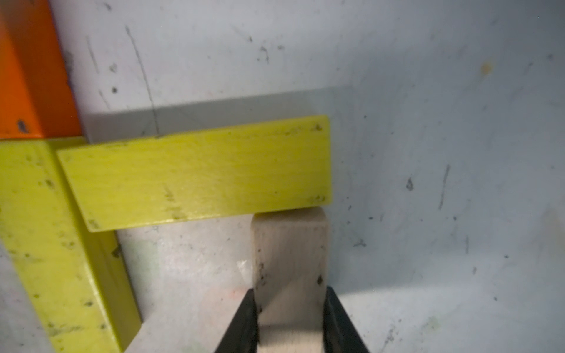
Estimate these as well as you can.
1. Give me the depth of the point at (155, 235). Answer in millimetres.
89
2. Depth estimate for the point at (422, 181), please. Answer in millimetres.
84
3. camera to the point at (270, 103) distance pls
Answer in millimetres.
76
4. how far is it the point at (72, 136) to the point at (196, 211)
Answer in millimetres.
51
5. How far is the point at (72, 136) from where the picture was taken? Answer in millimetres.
72
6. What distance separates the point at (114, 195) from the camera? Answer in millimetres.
70
